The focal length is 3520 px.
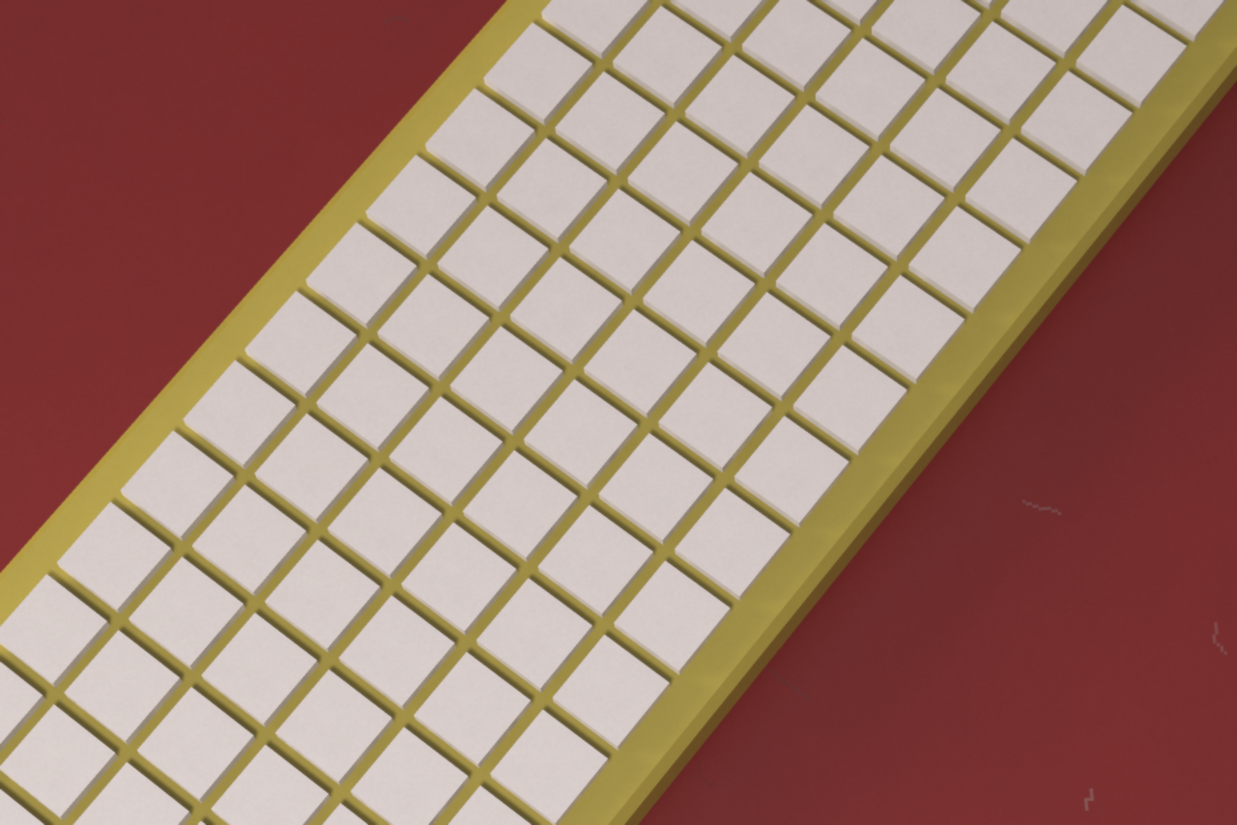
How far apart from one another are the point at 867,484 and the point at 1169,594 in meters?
0.064

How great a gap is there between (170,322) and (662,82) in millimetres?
113

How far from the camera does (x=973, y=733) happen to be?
2.249ft

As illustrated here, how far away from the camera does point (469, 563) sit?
2.252 ft

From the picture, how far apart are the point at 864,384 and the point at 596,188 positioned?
0.226 feet

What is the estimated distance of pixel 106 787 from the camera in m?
0.674

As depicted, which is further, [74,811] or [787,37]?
[787,37]

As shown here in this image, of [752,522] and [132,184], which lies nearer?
[752,522]

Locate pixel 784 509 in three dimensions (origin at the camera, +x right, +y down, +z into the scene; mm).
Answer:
(32, 19, 687)

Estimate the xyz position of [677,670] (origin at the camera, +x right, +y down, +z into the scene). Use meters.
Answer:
(0.011, 0.050, 0.677)

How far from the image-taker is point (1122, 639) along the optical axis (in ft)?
2.266

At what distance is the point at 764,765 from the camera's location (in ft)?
2.249

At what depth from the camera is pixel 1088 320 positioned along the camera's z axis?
2.349ft

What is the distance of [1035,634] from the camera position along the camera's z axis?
2.271 feet

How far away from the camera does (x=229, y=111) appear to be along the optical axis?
0.745m

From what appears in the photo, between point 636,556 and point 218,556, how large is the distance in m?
0.082

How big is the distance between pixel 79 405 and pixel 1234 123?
0.806ft

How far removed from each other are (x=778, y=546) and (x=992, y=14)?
0.125 metres

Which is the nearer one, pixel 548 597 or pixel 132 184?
pixel 548 597

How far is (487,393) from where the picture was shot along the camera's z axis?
0.699 meters

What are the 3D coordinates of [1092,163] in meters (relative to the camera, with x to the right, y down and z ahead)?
(0.096, -0.050, 0.711)
